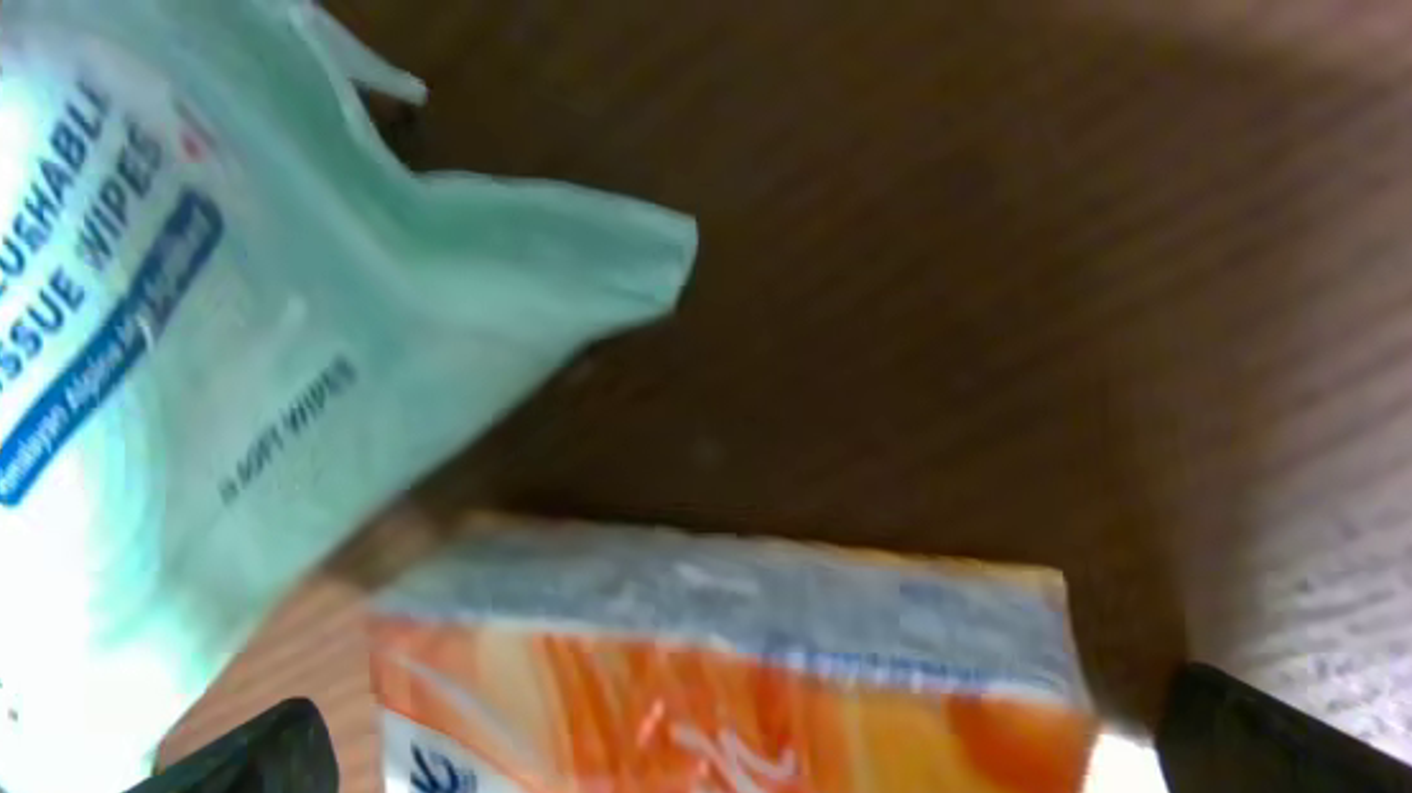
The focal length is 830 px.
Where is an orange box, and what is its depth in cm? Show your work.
Location: (686, 689)
Opposite edges: (386, 717), (1092, 717)
Apparent span = 1092 - 386 = 706 px
Physical span ≈ 6.7 cm
Depth = focal length * physical span / apparent span = 830 * 6.7 / 706 = 7.9 cm
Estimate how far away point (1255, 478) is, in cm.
8.6
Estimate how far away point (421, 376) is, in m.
0.073
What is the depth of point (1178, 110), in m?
0.078
